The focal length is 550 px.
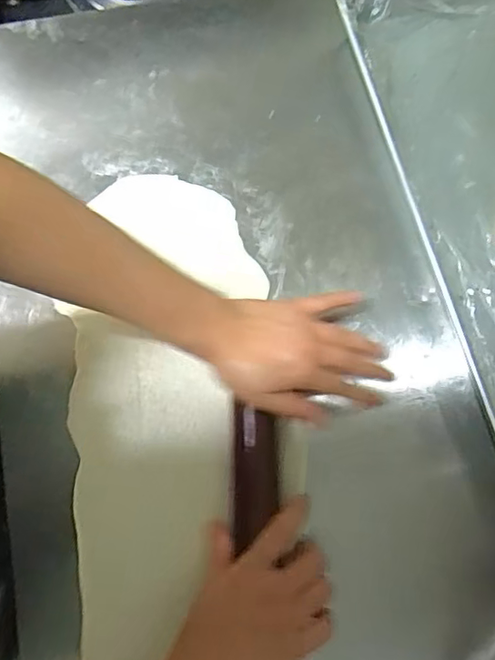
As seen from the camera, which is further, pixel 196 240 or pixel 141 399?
pixel 196 240

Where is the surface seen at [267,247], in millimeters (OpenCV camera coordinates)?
(20, -82, 536)

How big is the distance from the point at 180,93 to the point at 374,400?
0.39 meters

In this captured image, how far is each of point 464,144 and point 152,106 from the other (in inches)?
13.42

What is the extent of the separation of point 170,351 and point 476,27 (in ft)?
1.66

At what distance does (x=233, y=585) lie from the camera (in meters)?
0.41

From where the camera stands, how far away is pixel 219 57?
23.72 inches

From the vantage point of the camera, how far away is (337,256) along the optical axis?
1.758 feet

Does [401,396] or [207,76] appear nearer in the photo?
[401,396]

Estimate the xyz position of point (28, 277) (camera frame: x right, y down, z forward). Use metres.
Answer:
(-0.141, -0.035, 0.361)

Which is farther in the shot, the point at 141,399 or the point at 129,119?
the point at 129,119

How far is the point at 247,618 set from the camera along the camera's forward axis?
40.1 cm

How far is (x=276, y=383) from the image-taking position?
442 mm

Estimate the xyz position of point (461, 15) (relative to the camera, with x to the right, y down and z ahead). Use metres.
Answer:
(0.245, -0.359, 0.593)

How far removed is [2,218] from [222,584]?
0.29 meters

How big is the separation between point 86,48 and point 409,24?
363 mm

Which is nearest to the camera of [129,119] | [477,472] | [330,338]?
[330,338]

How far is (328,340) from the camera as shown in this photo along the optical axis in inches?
18.24

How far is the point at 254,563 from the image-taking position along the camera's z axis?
0.42 meters

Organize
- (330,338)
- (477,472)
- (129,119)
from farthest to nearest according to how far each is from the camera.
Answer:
(129,119), (477,472), (330,338)

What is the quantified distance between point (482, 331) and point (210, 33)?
0.44m

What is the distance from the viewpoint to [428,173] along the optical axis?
1.841 feet

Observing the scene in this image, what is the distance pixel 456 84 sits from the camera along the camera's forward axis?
23.14 inches
